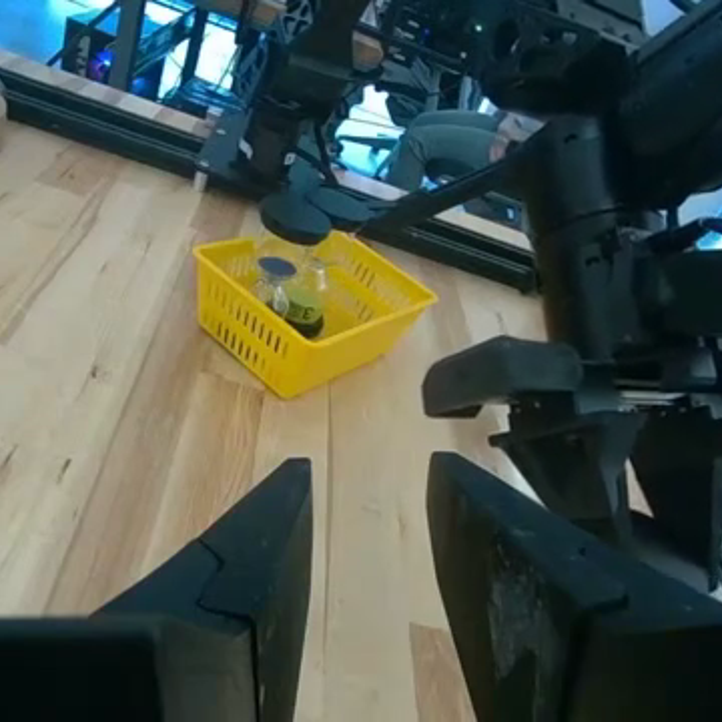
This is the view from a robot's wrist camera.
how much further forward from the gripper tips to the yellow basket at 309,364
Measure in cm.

27.4 centimeters.

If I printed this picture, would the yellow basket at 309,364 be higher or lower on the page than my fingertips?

Higher.

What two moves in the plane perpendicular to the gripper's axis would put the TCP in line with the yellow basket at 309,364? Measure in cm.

Left 1.5 centimeters and down 7.7 centimeters.

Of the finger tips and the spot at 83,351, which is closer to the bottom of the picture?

The finger tips.

